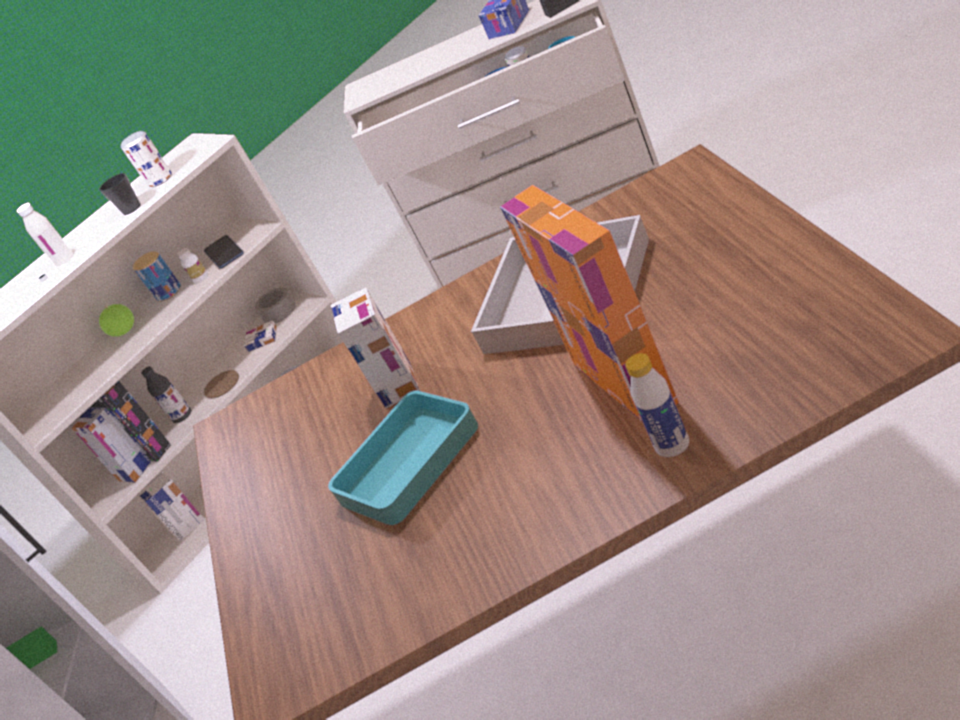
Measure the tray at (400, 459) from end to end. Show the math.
Real size: about 22.4 cm
Opposite edges: (356, 511), (453, 400)
Size in the image = sqrt((453 - 356)^2 + (511 - 400)^2) = 147 px
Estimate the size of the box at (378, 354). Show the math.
Real size: about 18.1 cm
Opposite edges: (345, 298), (403, 396)
Size in the image = sqrt((403 - 345)^2 + (396 - 298)^2) = 114 px
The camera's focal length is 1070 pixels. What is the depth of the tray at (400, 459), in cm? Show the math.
Distance from the camera = focal length * real size / size in the image = 1070 * 22.4 / 147 = 163.0 cm
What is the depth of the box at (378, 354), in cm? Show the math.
Distance from the camera = focal length * real size / size in the image = 1070 * 18.1 / 114 = 169.9 cm
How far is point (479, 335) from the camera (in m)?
1.698
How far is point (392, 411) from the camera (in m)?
1.645
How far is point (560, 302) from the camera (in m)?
1.462
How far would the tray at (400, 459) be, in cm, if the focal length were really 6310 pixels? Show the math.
Distance from the camera = focal length * real size / size in the image = 6310 * 22.4 / 147 = 961.5 cm
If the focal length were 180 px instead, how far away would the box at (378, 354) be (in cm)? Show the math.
Distance from the camera = focal length * real size / size in the image = 180 * 18.1 / 114 = 28.6 cm
